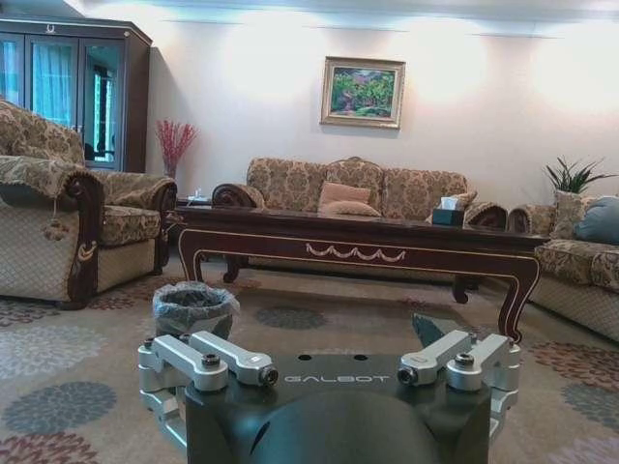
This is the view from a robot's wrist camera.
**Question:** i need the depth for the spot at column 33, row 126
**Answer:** 85.6 in

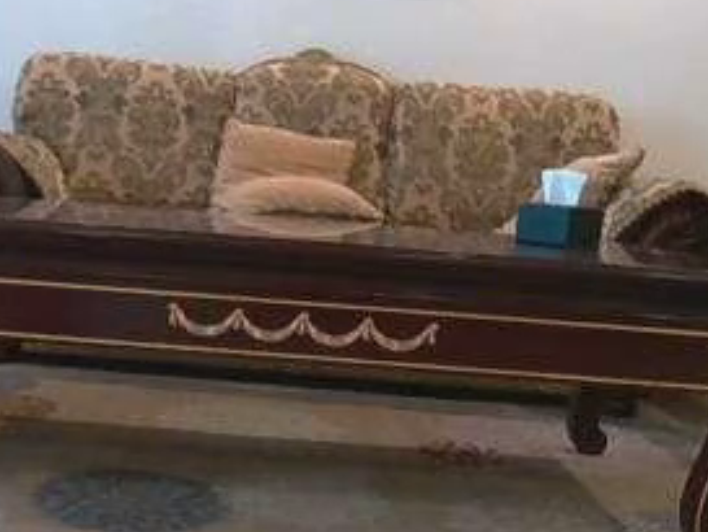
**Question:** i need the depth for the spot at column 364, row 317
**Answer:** 68.6 in

